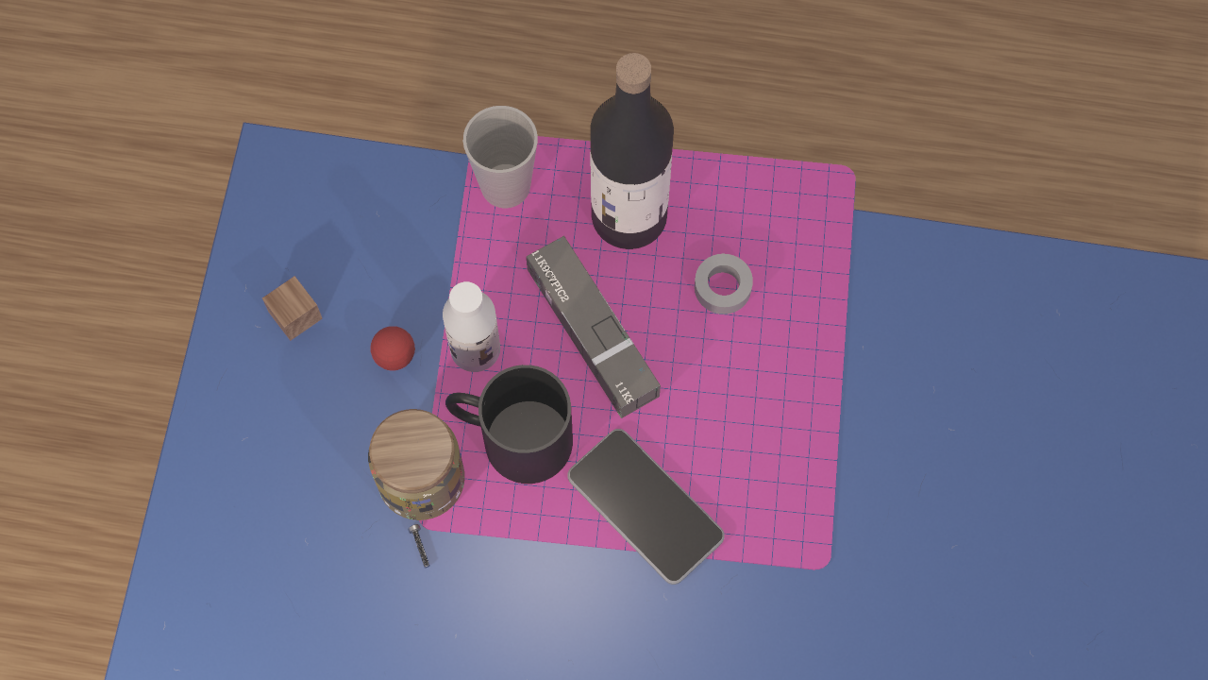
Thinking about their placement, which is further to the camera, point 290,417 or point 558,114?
point 558,114

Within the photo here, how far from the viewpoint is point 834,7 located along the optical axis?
272.8 cm

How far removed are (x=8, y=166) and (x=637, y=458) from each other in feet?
4.16

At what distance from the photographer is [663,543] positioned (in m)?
1.75

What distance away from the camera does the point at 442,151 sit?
1.91 meters

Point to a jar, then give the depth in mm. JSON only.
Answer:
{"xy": [416, 464], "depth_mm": 1686}

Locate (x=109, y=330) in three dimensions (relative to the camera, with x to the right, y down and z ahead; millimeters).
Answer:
(-672, -13, 2554)

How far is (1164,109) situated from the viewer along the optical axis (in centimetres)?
267.1

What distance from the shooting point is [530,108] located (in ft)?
8.76

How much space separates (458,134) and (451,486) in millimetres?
1030

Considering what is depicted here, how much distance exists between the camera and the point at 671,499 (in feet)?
5.80

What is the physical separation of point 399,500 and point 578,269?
0.953 ft

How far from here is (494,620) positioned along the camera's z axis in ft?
5.71

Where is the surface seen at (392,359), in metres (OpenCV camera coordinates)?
(-0.202, 0.018, 1.791)

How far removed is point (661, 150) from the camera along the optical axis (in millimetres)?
1692

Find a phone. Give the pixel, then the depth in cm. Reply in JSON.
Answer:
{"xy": [645, 506], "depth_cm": 176.6}

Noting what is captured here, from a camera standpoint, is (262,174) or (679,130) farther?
(679,130)

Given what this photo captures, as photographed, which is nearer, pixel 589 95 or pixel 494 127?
pixel 494 127

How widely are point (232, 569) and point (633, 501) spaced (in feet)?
1.25
